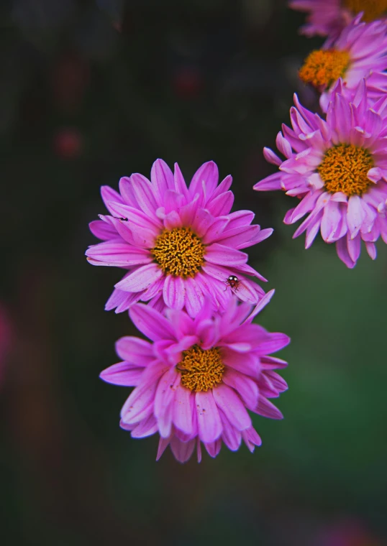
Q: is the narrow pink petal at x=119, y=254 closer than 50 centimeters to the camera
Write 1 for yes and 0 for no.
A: 1
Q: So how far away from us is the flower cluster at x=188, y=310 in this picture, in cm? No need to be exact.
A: Roughly 20 centimeters.
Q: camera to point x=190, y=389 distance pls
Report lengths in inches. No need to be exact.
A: Estimated at 8 inches.
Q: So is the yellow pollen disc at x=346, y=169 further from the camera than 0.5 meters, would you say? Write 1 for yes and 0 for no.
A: 0
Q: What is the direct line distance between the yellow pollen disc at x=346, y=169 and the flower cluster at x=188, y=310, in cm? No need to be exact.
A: ~7 centimeters
